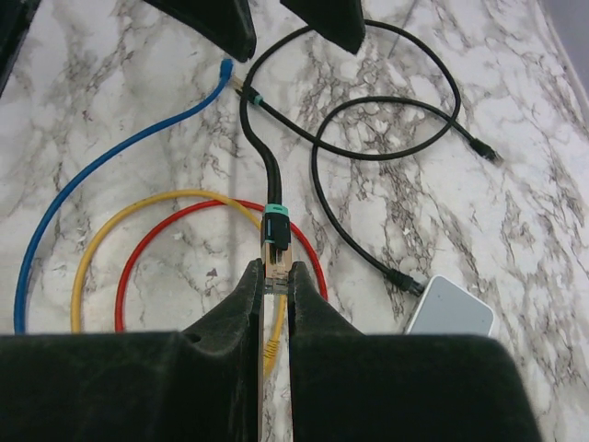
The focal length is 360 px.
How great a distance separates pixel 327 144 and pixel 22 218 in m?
0.286

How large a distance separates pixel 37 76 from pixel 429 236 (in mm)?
424

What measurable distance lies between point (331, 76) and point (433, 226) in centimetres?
21.3

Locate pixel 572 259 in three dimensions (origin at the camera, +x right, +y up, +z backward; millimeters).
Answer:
(310, -40, -401)

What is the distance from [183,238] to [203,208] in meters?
0.033

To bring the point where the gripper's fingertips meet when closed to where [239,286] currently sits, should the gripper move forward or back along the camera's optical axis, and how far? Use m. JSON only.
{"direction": "back", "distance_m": 0.035}

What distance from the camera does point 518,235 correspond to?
398mm

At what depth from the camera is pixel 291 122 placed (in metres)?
0.386

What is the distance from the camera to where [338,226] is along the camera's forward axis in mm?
341

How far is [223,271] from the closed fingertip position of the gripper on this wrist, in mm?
177

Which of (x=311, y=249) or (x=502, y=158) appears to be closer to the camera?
(x=311, y=249)

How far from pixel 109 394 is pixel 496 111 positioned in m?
0.546

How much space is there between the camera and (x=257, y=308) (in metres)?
0.097

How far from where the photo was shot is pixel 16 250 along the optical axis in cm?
28.6

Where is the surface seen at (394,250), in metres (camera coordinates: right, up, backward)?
(0.096, -0.026, -0.358)

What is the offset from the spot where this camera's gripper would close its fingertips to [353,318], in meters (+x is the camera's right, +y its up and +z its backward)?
(0.056, -0.065, -0.173)

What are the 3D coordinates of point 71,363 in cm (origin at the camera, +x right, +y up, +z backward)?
(-2.0, -1.3, -3.2)

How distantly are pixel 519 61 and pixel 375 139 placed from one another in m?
0.304

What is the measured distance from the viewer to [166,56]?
394mm

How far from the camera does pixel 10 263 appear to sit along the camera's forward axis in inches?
11.07

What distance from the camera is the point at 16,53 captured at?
356 millimetres

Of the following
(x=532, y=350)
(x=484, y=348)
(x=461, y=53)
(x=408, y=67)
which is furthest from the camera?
(x=461, y=53)

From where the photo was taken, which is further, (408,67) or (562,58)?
(562,58)

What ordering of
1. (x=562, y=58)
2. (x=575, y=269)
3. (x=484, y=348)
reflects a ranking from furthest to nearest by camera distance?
(x=562, y=58) > (x=575, y=269) > (x=484, y=348)

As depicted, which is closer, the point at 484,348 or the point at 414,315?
the point at 484,348

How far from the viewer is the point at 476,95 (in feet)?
1.562

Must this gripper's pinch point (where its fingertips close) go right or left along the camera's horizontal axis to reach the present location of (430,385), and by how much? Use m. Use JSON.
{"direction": "right", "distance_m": 0.017}
